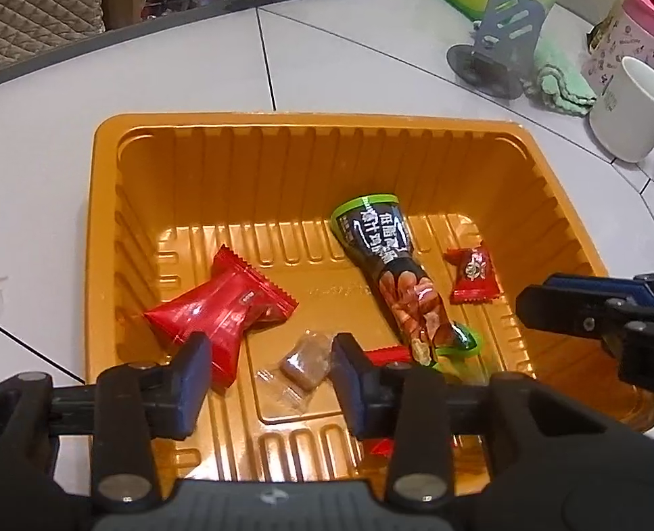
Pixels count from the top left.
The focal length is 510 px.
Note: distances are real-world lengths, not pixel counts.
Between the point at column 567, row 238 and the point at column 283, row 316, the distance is eighteen centimetres.
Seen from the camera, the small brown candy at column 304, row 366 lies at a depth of twenty-five centimetres.
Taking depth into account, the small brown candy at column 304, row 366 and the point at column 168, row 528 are twenty centimetres apart.
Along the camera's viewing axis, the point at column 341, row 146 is twenty-nine centimetres out.
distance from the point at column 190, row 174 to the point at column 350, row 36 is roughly twenty-eight centimetres
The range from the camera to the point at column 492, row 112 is forty-five centimetres.
